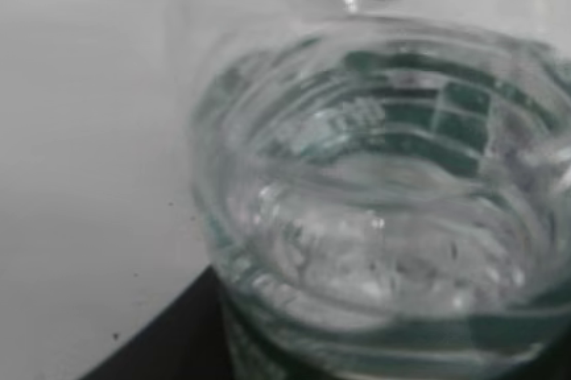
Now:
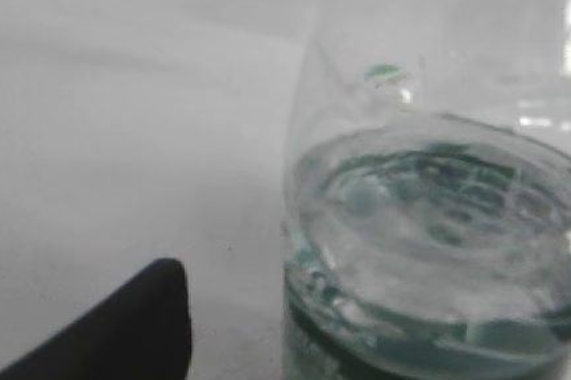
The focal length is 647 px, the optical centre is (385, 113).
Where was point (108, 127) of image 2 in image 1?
[67, 95]
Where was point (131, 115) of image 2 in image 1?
[93, 80]
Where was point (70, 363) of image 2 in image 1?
on the gripper
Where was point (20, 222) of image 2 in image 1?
out of view
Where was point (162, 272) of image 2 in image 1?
on the gripper
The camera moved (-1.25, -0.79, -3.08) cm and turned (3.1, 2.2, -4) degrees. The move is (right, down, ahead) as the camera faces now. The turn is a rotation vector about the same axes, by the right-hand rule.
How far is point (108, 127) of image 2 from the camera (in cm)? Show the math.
Same point in image 1: (67, 95)
Lens distortion: small
Without the rotation = (67, 95) rotated by (-3.1, -2.2, 4) degrees = (37, 107)
Parallax in x = 37 - 108 = -71 px
Pixels from centre = 37 - 385 = -348 px
Depth = (focal length * move right - pixels from centre * move ahead) / parallax = (647 * (-1.25) - (-348) * (-3.08)) / (-71) = (-808.75 - 1071.84) / (-71) = -1880.59 / (-71) = 26.5 cm
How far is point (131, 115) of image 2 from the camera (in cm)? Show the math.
Same point in image 1: (93, 80)
Lens distortion: small
Without the rotation = (93, 80) rotated by (-3.1, -2.2, 4) degrees = (65, 93)
Parallax in x = 65 - 131 = -66 px
Pixels from centre = 65 - 385 = -320 px
Depth = (focal length * move right - pixels from centre * move ahead) / parallax = (647 * (-1.25) - (-320) * (-3.08)) / (-66) = (-808.75 - 985.6) / (-66) = -1794.35 / (-66) = 27.2 cm
